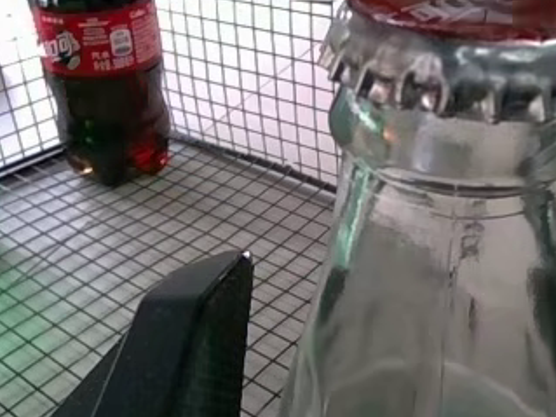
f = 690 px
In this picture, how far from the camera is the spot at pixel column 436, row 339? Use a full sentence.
The camera sees the spot at pixel column 436, row 339 at a depth of 0.085 m.

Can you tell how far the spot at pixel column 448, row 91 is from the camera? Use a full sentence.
The depth of the spot at pixel column 448, row 91 is 0.074 m.

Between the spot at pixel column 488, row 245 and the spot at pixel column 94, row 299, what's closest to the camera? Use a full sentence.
Out of the spot at pixel column 488, row 245 and the spot at pixel column 94, row 299, closest to the camera is the spot at pixel column 488, row 245.

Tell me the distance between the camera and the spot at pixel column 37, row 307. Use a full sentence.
The distance between the lens and the spot at pixel column 37, row 307 is 0.303 m.

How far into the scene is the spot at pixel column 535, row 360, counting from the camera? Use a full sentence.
The picture puts the spot at pixel column 535, row 360 at a depth of 0.083 m.

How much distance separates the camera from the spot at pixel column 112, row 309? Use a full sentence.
Along the camera's viewing axis, the spot at pixel column 112, row 309 is 0.301 m out.

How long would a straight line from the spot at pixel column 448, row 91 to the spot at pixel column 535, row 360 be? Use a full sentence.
Measured in 3D, the distance from the spot at pixel column 448, row 91 to the spot at pixel column 535, row 360 is 0.036 m.

